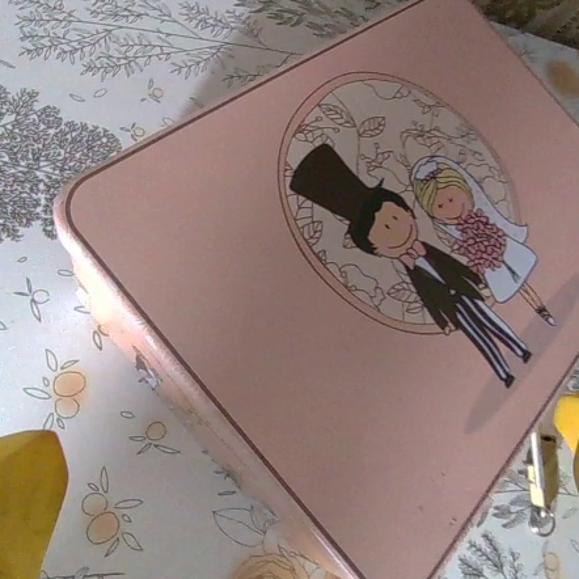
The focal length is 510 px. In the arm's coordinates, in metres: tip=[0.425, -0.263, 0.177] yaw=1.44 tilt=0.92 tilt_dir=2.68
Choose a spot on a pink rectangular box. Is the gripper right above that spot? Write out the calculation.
Pink rectangular box: at (266, 381)
Where the gripper would land: (183, 470)
Error right in the picture ≈ 0.011 m
Error up in the picture ≈ 0.026 m
Picture right, in the arm's axes = (cos(yaw), sin(yaw)) = (cos(1.44), sin(1.44)) = (0.130, 0.991)
Picture up, in the arm's axes = (-sin(yaw), cos(yaw)) = (-0.991, 0.130)
Move = error right × picture right + error up × picture up = 0.011 × (0.130, 0.991) + 0.026 × (-0.991, 0.130) = (-0.024, 0.014) m
Target = tip + move = (0.425, -0.263) + (-0.024, 0.014) = (0.401, -0.249) m
Length of the move = √((-0.024)² + 0.014²) = 0.028 m
Lined up (within 0.02 m)? 0.028 ≥ 0.02, so no
